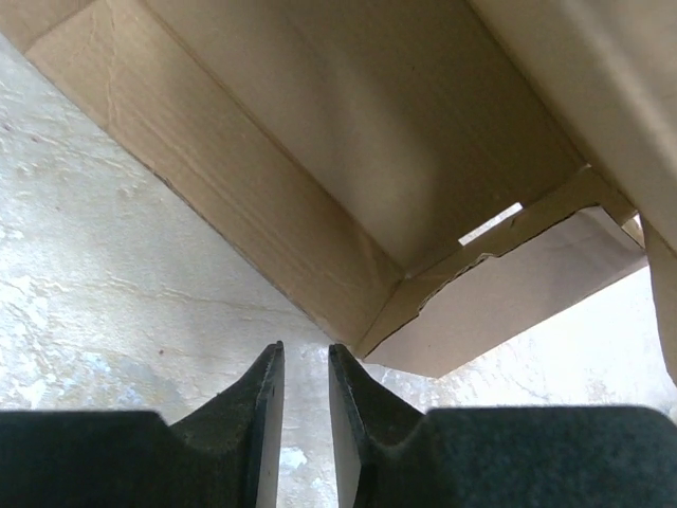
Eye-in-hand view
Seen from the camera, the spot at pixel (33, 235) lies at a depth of 16 centimetres.
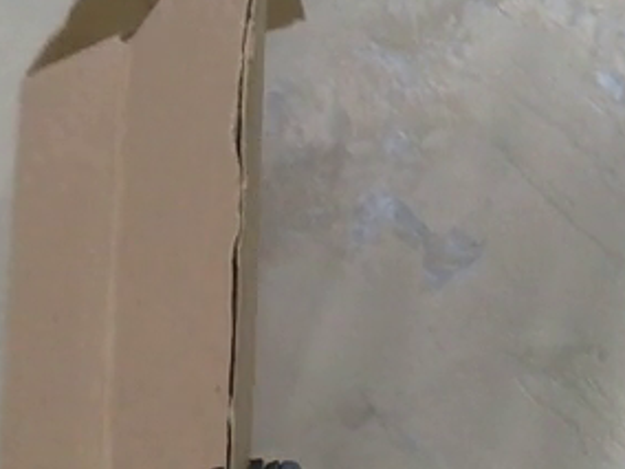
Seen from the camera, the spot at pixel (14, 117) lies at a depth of 45 centimetres.
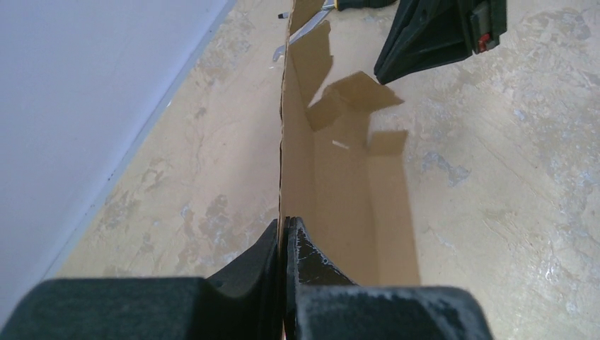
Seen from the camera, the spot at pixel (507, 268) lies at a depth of 33 centimetres.
